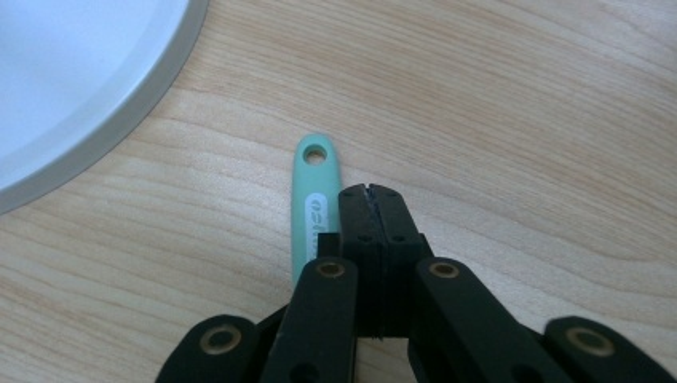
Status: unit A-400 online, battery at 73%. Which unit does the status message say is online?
A-400
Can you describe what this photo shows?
A black robotic gripper reaches in from the bottom of the view over a light wood-grain surface. Partly hidden behind it is a mint-green handle with a hole in its end and a whitish label. A round, pale item with a grey rim is cut off by the top left corner.
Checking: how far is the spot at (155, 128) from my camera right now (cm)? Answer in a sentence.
It's 13.0 cm away.
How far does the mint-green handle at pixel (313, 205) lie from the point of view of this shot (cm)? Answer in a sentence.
It's roughly 11.1 cm from the lens.
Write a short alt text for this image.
Black gripper above a mint-green handle on a wood-grain surface
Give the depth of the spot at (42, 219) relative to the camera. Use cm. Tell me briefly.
12.1 cm, roughly.
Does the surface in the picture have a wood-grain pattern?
Yes, the surface has a light wood-grain pattern.
